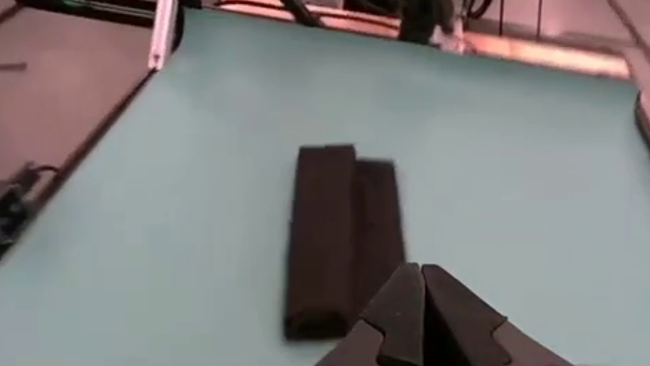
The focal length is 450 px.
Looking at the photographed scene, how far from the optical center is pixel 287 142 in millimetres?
576

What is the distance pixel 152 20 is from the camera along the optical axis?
28.43 inches

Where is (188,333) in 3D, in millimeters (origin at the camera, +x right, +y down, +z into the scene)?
(-119, 133, 399)

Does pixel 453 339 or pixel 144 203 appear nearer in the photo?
pixel 453 339

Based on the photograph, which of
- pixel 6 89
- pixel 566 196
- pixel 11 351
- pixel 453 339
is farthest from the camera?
pixel 6 89

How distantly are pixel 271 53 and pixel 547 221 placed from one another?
0.472 m

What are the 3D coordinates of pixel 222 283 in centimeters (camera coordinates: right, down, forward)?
(-9.7, 9.7, 43.6)

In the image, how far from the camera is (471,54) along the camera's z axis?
75.5 cm

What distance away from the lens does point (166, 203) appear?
1.637 feet

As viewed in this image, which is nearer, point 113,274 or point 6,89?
point 113,274

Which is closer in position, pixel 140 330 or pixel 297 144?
pixel 140 330

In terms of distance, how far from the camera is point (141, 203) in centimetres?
49.6

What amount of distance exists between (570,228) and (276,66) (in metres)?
0.467

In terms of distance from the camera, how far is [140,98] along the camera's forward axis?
2.024ft

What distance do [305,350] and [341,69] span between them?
1.461 feet

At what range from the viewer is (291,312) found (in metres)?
0.407

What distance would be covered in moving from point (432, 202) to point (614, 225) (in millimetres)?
229

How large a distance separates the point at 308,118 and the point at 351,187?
0.465 ft

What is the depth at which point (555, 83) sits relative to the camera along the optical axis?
2.345 feet

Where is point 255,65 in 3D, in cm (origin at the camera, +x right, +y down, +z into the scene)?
(-10.0, -17.3, 68.7)

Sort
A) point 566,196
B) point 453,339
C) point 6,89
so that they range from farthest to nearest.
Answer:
point 6,89 > point 566,196 > point 453,339

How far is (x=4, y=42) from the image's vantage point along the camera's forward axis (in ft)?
6.987

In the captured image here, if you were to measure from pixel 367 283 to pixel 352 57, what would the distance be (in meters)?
0.412
